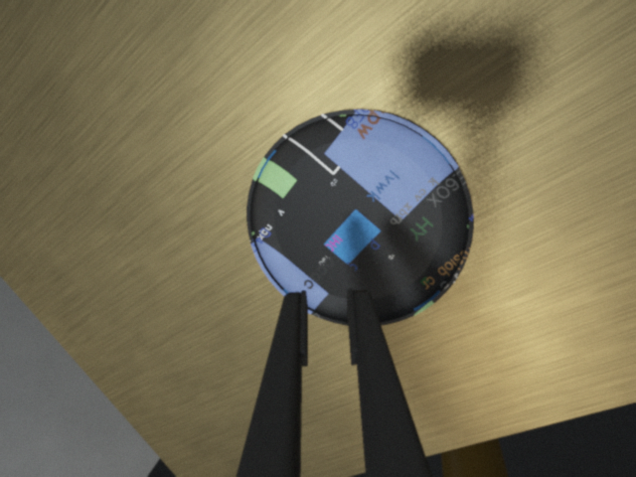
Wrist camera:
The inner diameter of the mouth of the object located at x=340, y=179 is 130 mm.
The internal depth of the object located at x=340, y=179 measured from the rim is 7 mm.
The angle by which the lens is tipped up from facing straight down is 24 deg.
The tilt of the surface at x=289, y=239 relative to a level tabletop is 0 deg.
